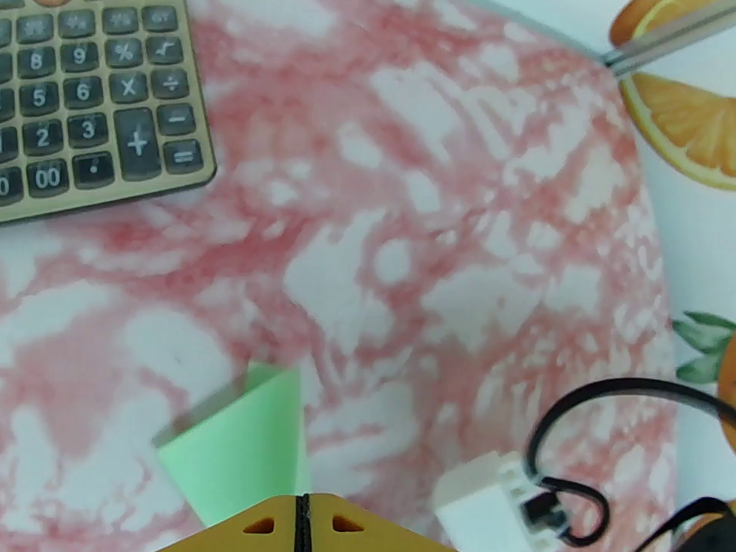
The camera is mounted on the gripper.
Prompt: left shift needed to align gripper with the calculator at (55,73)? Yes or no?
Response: yes

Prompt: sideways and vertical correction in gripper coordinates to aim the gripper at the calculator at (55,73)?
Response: 3.9in to the left and 2.6in up

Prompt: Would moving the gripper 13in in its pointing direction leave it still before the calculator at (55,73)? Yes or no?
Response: no

